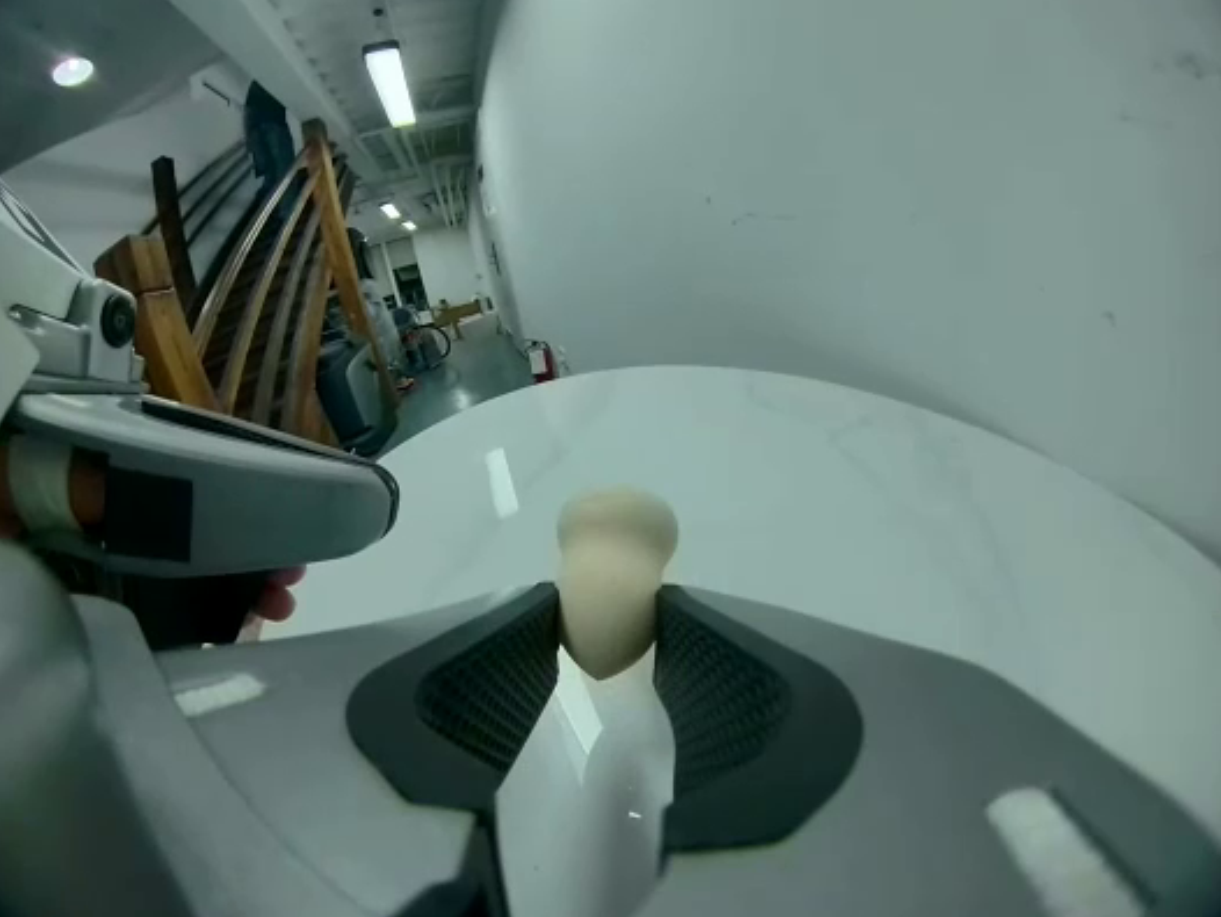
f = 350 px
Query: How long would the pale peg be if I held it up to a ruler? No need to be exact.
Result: ~2 inches.
